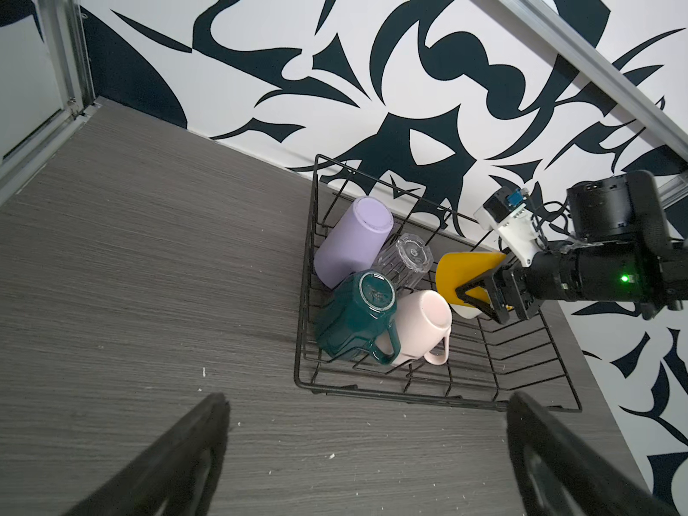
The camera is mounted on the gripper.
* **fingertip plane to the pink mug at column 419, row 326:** 8.7 in
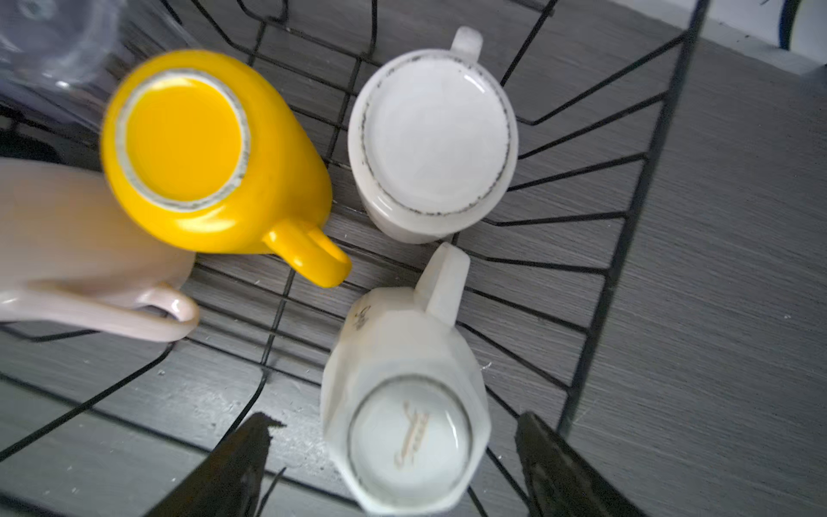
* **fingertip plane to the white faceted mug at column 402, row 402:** 0.4 in
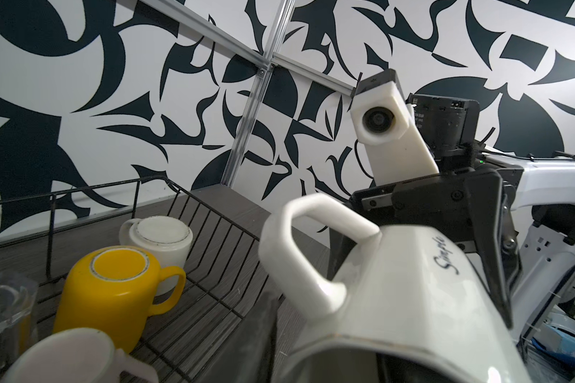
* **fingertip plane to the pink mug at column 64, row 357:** 1.5 in
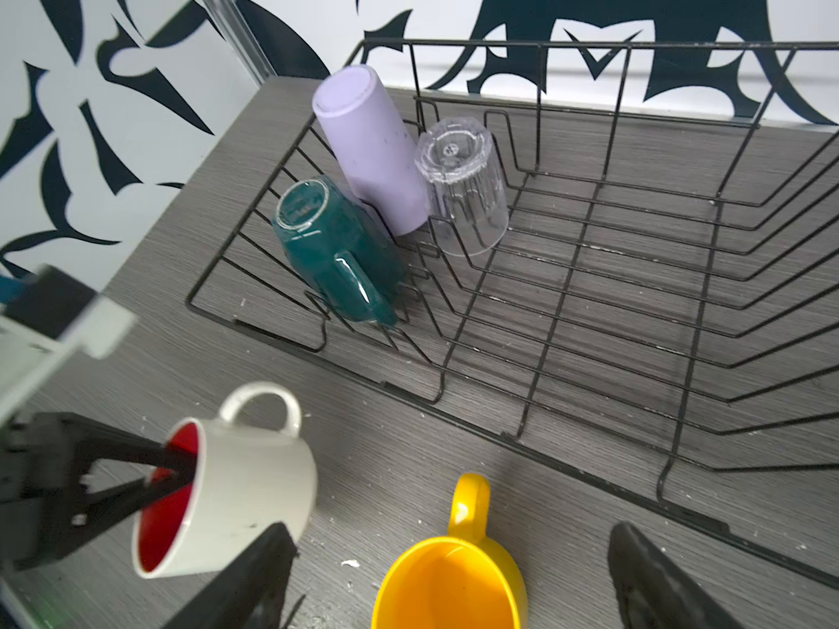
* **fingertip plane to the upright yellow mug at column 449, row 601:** 3.8 in
